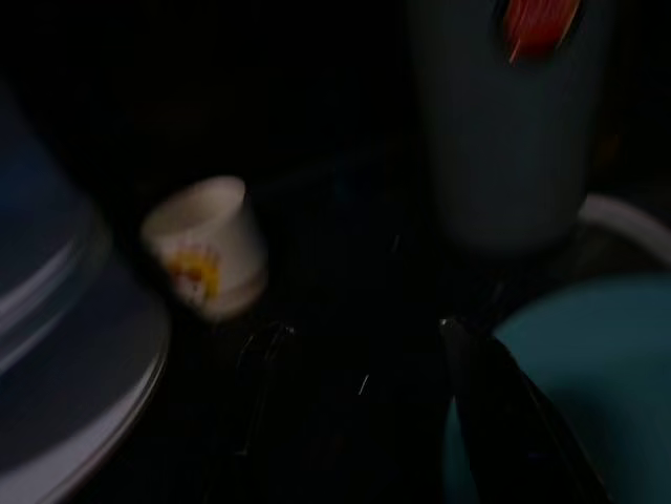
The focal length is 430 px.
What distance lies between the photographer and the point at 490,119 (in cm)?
25.1

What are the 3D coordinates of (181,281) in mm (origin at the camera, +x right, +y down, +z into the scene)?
(-119, 21, 316)

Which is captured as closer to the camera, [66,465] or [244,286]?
[66,465]

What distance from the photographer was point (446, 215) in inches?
12.81

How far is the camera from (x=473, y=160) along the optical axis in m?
0.27

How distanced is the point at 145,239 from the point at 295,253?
129 millimetres

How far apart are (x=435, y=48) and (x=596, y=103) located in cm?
10.7

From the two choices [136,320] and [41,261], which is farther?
[136,320]

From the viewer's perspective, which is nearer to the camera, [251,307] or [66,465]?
[66,465]

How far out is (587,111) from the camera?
25.7cm

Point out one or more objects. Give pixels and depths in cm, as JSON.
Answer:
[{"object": "small cup", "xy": [206, 260], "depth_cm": 30.3}]

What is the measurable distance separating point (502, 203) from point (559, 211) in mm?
43

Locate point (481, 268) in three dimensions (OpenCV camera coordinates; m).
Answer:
(0.106, 0.011, 0.316)

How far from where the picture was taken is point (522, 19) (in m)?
0.21

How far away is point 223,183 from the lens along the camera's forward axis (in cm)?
34.7

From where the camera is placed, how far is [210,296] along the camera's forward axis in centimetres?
32.4

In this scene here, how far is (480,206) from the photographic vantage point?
0.964 ft

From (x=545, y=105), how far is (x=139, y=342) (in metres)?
0.31
